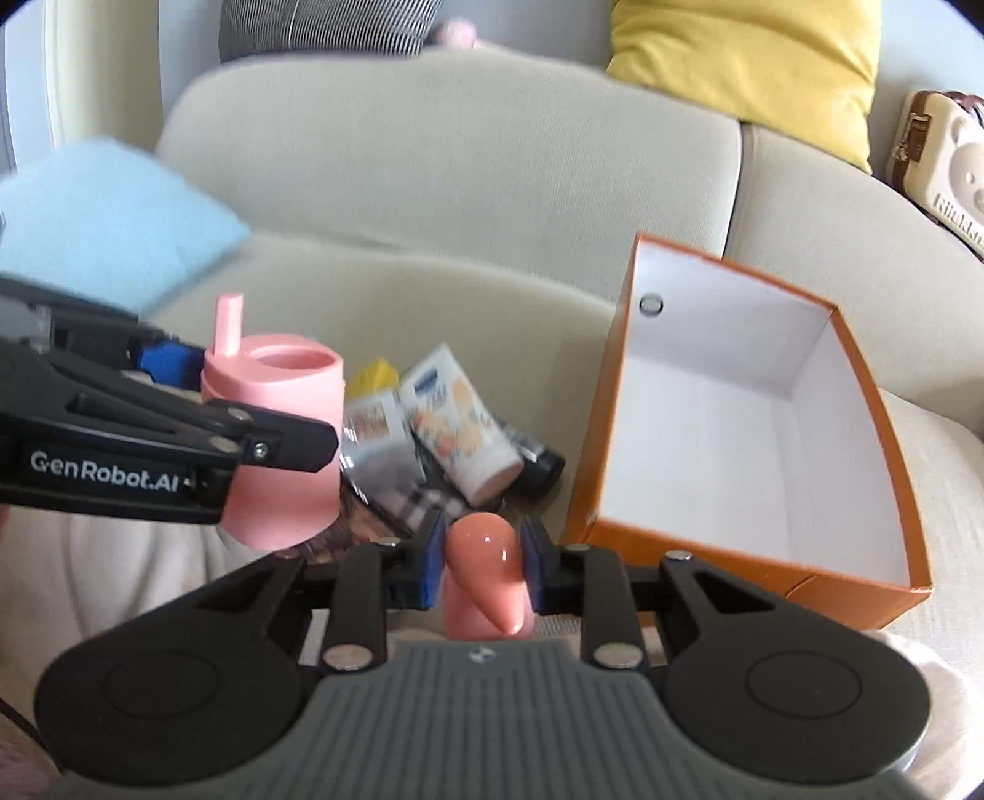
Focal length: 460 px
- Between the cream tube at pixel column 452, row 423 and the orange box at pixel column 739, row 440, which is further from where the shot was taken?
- The orange box, it's more distant.
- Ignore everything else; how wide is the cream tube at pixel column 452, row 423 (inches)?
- Something like 1.8 inches.
